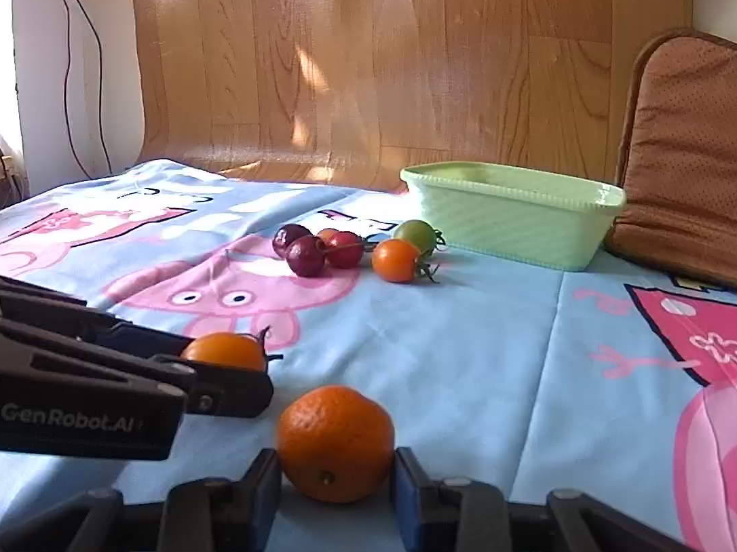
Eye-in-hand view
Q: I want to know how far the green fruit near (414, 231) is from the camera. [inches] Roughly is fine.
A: 13 inches.
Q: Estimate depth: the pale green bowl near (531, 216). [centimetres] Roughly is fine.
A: 32 centimetres.
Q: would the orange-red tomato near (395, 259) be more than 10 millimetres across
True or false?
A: True.
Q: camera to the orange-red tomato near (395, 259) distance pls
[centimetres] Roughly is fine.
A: 30 centimetres.
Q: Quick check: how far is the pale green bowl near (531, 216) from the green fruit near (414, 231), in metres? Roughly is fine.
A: 0.08 metres.
